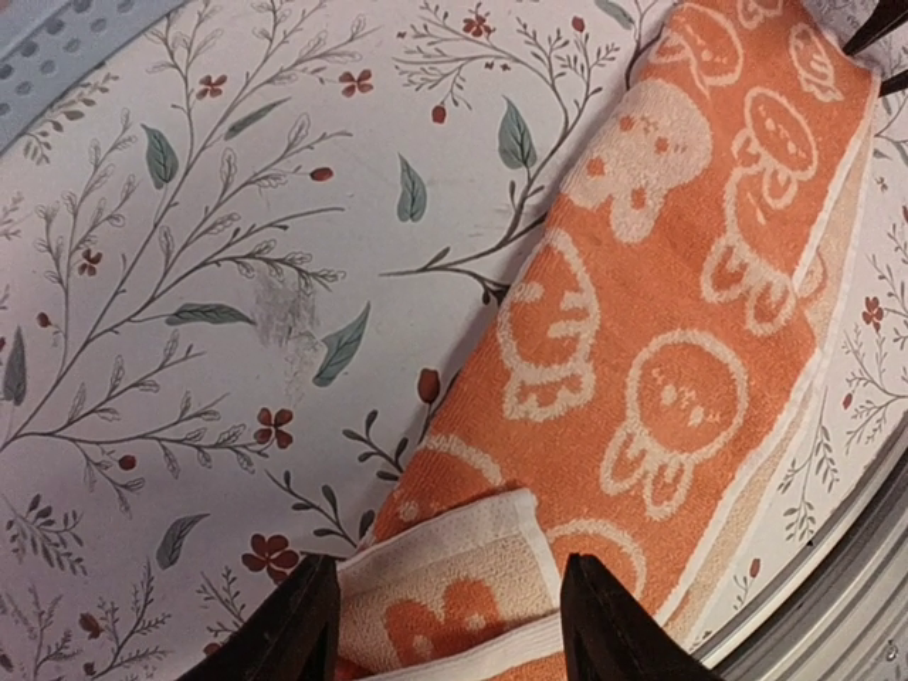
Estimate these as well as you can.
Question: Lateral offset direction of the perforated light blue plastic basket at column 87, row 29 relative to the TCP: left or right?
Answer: Left.

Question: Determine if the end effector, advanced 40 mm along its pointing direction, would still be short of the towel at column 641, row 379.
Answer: Yes.

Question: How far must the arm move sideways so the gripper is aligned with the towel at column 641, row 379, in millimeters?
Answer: Right: 65 mm.

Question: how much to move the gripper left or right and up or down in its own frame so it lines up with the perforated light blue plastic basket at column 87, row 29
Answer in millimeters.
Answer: Left: 157 mm, then up: 146 mm.

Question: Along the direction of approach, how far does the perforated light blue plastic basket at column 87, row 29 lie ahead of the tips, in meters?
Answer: About 0.119 m.

